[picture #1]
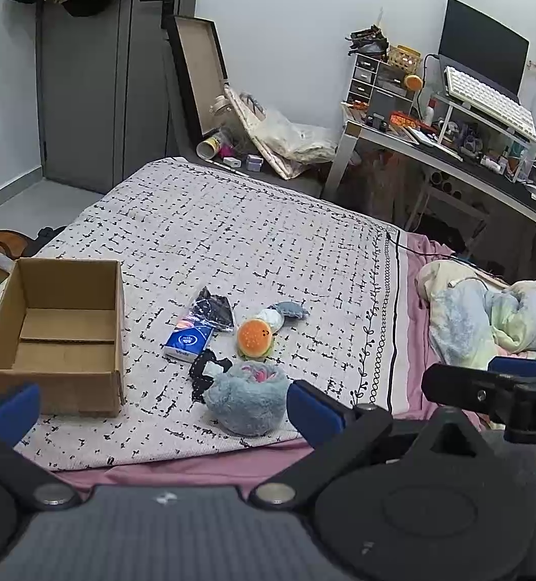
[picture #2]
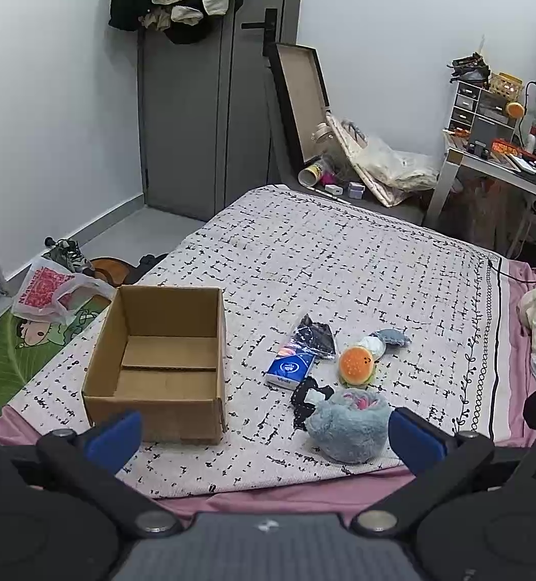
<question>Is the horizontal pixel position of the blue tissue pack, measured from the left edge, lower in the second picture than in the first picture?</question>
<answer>no</answer>
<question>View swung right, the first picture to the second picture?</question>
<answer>no</answer>
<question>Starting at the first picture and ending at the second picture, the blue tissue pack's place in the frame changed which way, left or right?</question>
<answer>right</answer>
